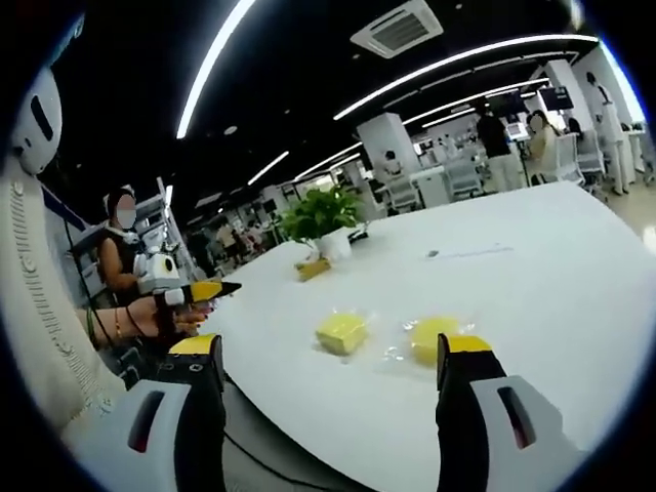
In this photo, of the round block seen at (431,338) and the square block seen at (341,332), the one closer to the camera is the round block.
Given the spot at pixel (393,185) and the spot at pixel (166,317), the farther one from the lens is the spot at pixel (393,185).
From where the picture was taken, the spot at pixel (223,135) is about 3.08 m away.
The distance from the camera to the spot at pixel (473,115) is 4.36 m.
The spot at pixel (409,73) is at a depth of 2.79 m.
The distance between the lens and the spot at pixel (369,420) is 0.22 m.
The camera depth at the spot at pixel (505,189) is 1.98 m.
Between the square block seen at (341,332) and the round block seen at (431,338), the distance is 0.18 m.
